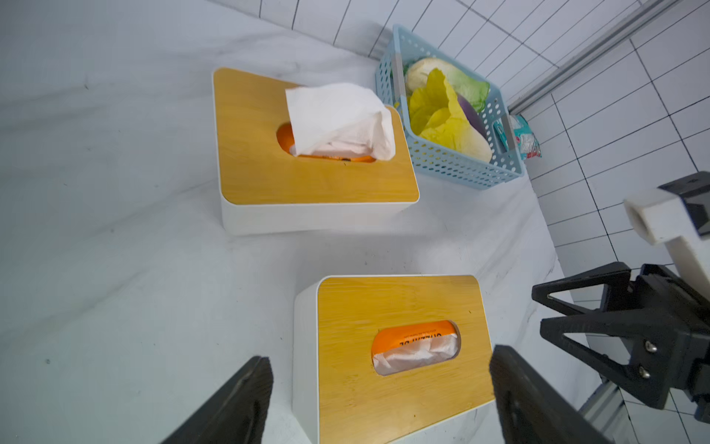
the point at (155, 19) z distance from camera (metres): 0.305
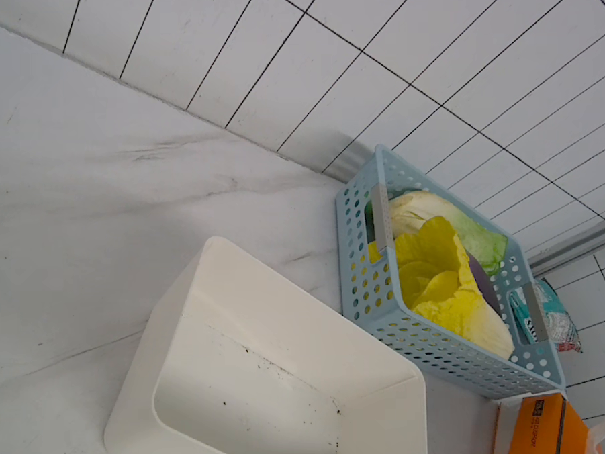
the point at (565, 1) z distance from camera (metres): 0.521
